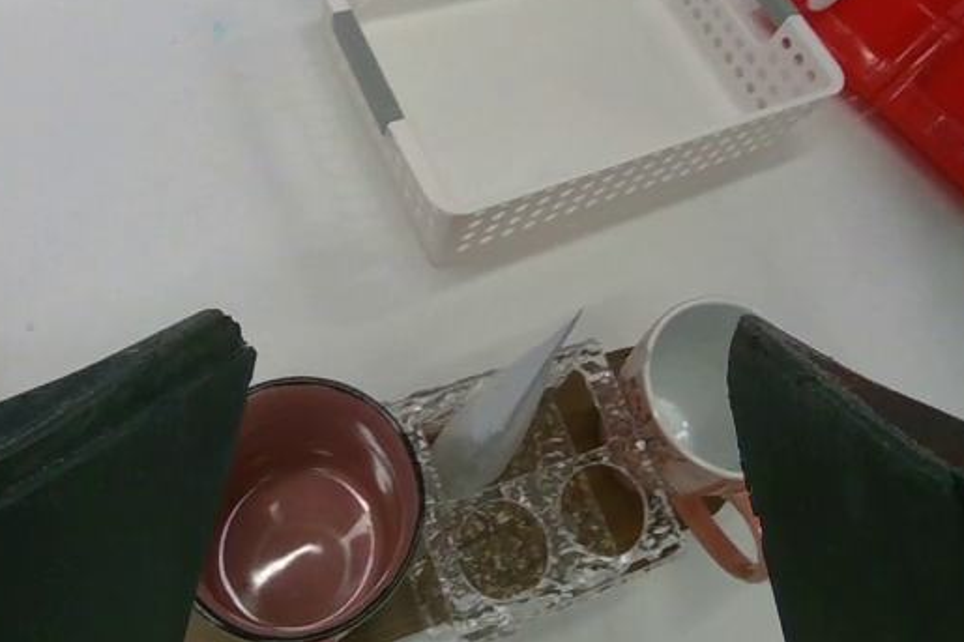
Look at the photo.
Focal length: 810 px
| the maroon mug at (324, 498) left/right from fingers | Left 7.8 centimetres. |
| gripper approach distance the maroon mug at (324, 498) | 5.4 centimetres. |
